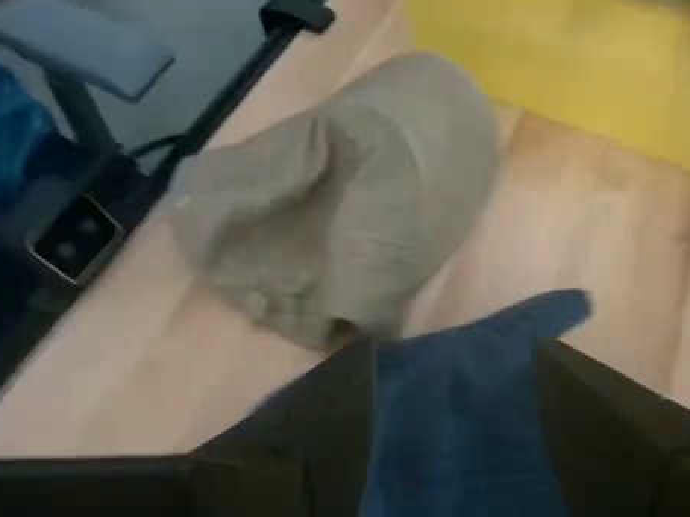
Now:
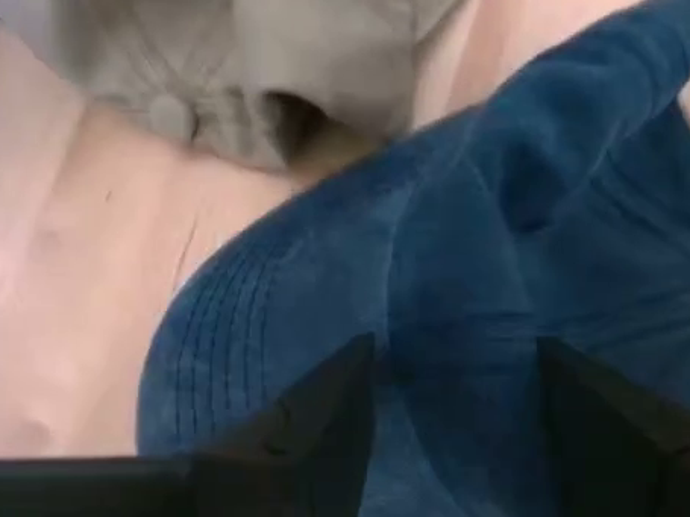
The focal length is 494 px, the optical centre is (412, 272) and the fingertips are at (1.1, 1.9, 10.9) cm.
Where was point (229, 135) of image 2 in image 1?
[289, 321]
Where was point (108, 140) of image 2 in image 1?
[204, 305]
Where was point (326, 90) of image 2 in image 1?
[364, 319]
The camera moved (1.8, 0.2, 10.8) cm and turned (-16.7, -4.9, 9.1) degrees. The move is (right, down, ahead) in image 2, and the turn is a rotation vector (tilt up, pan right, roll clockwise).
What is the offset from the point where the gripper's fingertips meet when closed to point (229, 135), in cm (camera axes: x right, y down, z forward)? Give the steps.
In image 1: (289, 321)
Lens distortion: small
With the camera's turn undone = (289, 321) rotated by (16.7, 4.9, -9.1) degrees = (330, 192)
Parallax in x = 330 - 229 = 101 px
Pixels from centre = 330 - 412 = -82 px
Depth = (focal length * move right - pixels from centre * move ahead) / parallax = (494 * 1.8 - (-82) * 10.8) / 101 = (889.2 - (-885.6)) / 101 = 1774.8 / 101 = 17.6 cm
Right of the camera = (x - centre x) * depth / focal length = (229 - 412) * 17.6 / 494 = -6.5 cm
Down from the camera = (y - centre y) * depth / focal length = (135 - 272) * 17.6 / 494 = -4.9 cm
From the fingertips = (right, down, depth) - fingertips = (-6.5, -4.9, 17.6) - (1.1, 1.9, 10.9) = (-7.6, -6.8, 6.7) cm
Would the fingertips close on that exact spot? no
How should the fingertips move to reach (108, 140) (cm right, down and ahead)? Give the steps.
In image 1: (204, 305)
Lens distortion: small
With the camera's turn undone = (204, 305) rotated by (16.7, 4.9, -9.1) degrees = (246, 190)
Parallax in x = 246 - 108 = 138 px
Pixels from centre = 246 - 412 = -166 px
Depth = (focal length * move right - pixels from centre * move ahead) / parallax = (494 * 1.8 - (-166) * 10.8) / 138 = (889.2 - (-1792.8)) / 138 = 2682 / 138 = 19.4 cm
Right of the camera ~ -12.1 cm
Down from the camera ~ -5.2 cm
From the fingertips = (right, down, depth) - fingertips = (-12.1, -5.2, 19.4) - (1.1, 1.9, 10.9) = (-13.2, -7.1, 8.5) cm
Would the fingertips close on that exact spot? no
